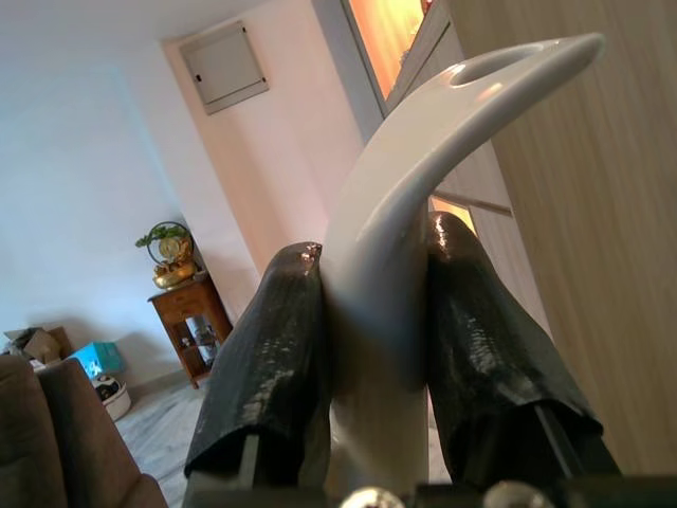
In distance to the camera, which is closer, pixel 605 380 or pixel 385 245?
pixel 385 245

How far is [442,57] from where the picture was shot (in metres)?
0.99

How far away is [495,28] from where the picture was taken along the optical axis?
0.83 m

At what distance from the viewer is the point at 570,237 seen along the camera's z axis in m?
0.87

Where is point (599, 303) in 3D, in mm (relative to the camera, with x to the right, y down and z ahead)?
(552, 120, 897)

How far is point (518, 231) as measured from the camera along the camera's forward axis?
2.903 feet

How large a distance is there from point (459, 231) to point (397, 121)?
2.4 cm

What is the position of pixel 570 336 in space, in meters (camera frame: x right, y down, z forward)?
(0.501, 0.194, 0.916)

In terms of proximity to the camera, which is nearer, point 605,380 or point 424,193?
point 424,193

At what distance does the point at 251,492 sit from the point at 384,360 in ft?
0.13

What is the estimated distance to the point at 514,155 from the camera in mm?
857

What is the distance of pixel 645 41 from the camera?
816 millimetres

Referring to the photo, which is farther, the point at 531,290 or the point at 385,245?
the point at 531,290

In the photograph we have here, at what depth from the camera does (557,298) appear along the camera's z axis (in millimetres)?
900

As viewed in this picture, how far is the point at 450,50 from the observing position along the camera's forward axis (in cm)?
91.6

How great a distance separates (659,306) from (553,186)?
346 millimetres

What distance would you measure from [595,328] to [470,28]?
67.4 centimetres

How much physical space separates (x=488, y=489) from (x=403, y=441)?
0.02 m

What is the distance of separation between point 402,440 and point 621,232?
0.96 meters

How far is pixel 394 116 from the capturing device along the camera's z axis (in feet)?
0.26

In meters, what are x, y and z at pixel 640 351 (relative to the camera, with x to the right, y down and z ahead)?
(0.652, 0.228, 0.916)
